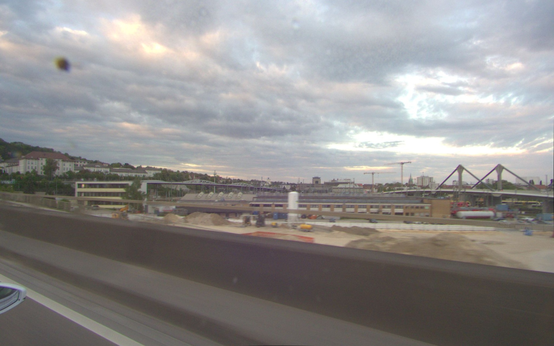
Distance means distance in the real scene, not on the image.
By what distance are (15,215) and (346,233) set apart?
65.6 m

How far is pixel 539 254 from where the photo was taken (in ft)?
154

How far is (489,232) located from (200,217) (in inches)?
3194

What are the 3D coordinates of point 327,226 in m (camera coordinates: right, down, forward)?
(13.04, 12.03, 73.01)

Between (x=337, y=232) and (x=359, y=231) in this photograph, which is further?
(x=359, y=231)

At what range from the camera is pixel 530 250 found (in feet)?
171

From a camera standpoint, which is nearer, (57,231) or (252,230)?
(57,231)

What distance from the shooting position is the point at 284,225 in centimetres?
7645

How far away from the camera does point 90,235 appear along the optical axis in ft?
17.5

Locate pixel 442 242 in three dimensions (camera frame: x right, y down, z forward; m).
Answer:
(20.47, 7.63, 35.17)

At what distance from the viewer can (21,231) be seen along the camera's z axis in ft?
23.1

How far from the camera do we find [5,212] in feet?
25.8

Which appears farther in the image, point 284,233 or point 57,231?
point 284,233

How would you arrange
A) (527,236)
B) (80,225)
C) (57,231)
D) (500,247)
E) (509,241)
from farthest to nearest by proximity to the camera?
(527,236) → (509,241) → (500,247) → (57,231) → (80,225)

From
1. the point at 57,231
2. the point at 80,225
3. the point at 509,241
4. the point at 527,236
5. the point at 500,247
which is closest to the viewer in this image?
the point at 80,225

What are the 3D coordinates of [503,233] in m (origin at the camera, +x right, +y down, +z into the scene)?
(63.25, 15.01, 79.22)

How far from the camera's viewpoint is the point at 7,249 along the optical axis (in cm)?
565

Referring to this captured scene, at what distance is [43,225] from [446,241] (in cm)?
4315

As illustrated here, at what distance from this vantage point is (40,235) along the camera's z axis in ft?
21.2

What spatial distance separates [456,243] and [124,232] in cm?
3798

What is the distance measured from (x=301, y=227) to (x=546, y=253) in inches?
1748

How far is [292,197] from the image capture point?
246 ft

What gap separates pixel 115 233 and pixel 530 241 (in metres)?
89.2
